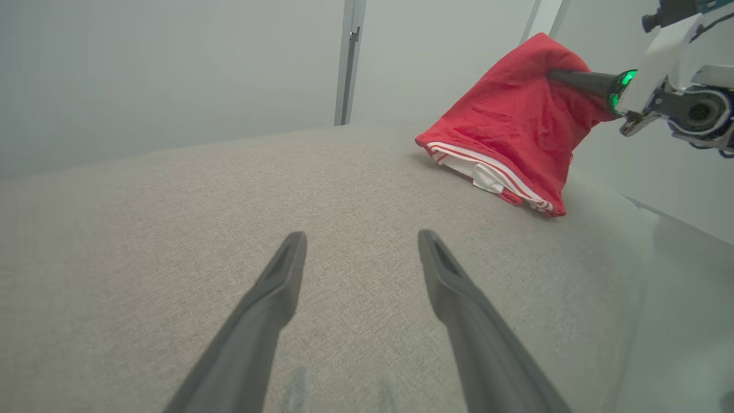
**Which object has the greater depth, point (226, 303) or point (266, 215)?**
Point (266, 215)

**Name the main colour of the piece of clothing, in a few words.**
Bright red

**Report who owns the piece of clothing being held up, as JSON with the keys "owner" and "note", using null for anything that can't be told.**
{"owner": null, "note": "The photo doesn't show who owns the clothing."}

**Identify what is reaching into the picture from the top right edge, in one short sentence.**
It is a robot arm with a gripper.

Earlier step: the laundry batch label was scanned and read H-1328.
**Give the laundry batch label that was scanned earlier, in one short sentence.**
The scanned laundry batch label was H-1328.

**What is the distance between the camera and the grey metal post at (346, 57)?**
Around 75.7 cm

